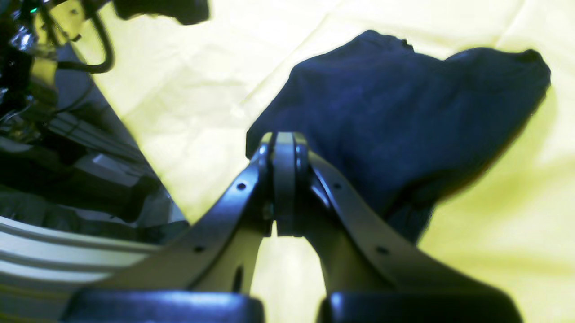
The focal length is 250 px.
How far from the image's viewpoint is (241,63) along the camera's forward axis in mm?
427

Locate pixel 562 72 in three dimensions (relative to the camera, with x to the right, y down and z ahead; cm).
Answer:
(30.4, -9.9, 26.6)

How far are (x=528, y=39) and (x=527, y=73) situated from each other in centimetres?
8.9

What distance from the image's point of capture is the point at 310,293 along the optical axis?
24.5cm

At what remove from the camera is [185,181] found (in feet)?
1.137

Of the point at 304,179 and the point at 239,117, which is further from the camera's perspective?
the point at 239,117

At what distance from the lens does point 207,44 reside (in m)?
0.483

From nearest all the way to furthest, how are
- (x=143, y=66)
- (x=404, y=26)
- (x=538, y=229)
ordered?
(x=538, y=229) → (x=404, y=26) → (x=143, y=66)

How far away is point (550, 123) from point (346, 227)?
0.318 meters

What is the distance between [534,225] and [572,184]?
0.182 feet

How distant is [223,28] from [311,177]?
50.5 centimetres

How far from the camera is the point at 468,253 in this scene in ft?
0.726

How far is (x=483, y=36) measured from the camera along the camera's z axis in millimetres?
315

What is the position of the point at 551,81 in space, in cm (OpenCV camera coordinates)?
(29.0, -8.9, 26.5)

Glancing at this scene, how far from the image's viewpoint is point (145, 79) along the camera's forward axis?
0.489 m

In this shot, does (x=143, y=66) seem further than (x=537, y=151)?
Yes

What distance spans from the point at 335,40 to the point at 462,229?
0.316 m

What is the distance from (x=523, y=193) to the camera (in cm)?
22.9

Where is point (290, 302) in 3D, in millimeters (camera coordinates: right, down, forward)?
(2, 141, 246)

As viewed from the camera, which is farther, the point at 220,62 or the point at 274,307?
the point at 220,62

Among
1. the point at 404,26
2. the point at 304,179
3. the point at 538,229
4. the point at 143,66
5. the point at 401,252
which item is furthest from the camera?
the point at 143,66

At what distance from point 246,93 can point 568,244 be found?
398 millimetres

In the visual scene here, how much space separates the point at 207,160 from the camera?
0.352 meters
